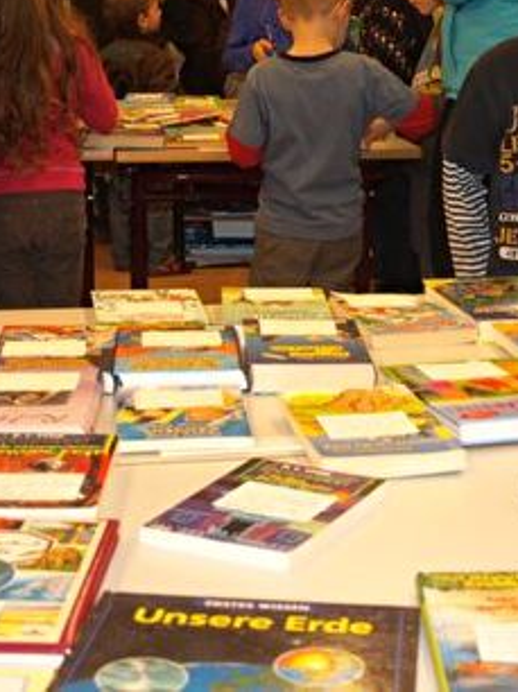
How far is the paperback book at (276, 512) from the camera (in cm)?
120.9
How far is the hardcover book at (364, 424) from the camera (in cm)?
139.4
